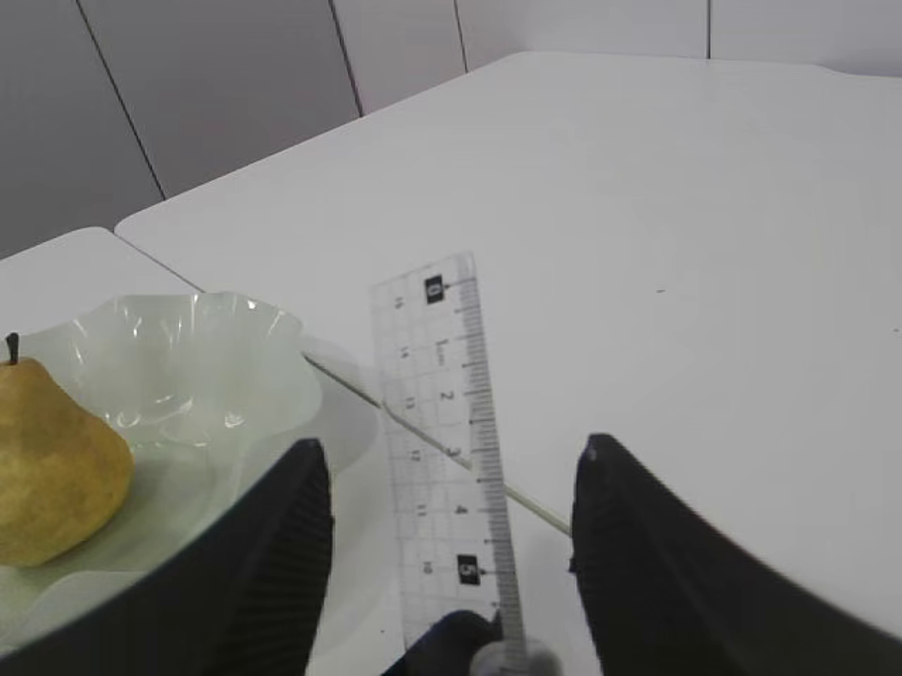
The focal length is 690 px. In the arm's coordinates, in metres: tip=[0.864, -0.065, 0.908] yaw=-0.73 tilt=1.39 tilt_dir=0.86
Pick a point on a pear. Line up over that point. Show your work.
Pear: at (66, 468)
Where the gripper would land: below the picture
Offset right in the picture: about -0.179 m
Offset up in the picture: about 0.126 m
Picture right, in the arm's axes = (cos(yaw), sin(yaw)) = (cos(-0.73), sin(-0.73)) = (0.745, -0.667)
Picture up, in the arm's axes = (-sin(yaw), cos(yaw)) = (0.667, 0.745)
Move = offset right * picture right + offset up * picture up = -0.179 * (0.745, -0.667) + 0.126 * (0.667, 0.745) = (-0.049, 0.213) m
New position = tip + move = (0.864, -0.065) + (-0.049, 0.213) = (0.815, 0.148) m
Distance to move = sqrt((-0.049)^2 + 0.213^2) = 0.219 m
Lined up to begin with (within 0.02 m)? 0.219 >= 0.02, so no
